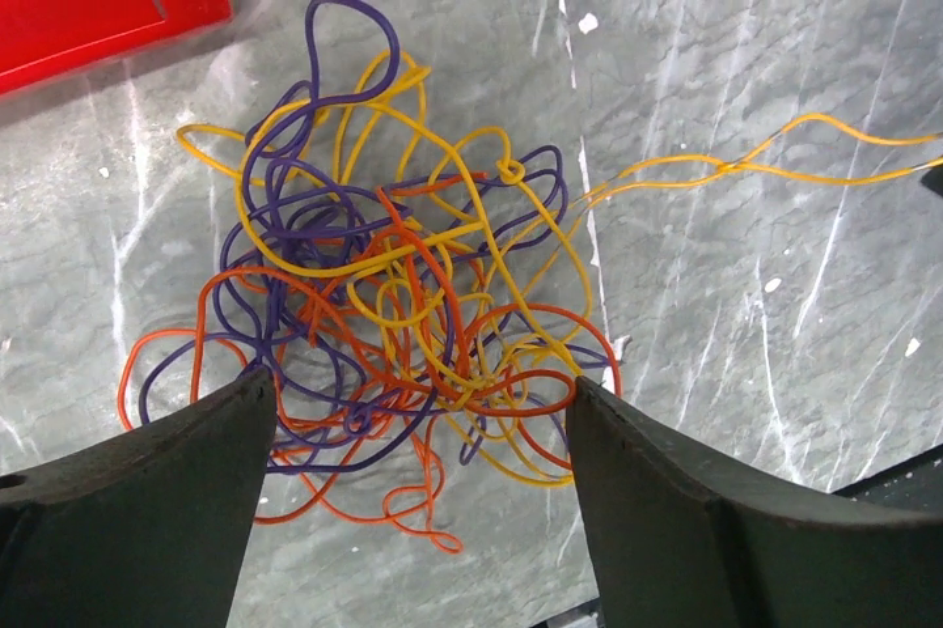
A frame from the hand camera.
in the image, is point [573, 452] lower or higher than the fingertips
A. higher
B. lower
B.
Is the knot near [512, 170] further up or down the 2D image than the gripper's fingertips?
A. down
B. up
B.
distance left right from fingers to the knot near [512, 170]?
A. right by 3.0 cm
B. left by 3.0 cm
A.
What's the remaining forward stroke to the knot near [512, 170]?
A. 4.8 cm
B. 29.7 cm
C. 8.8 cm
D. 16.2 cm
C.
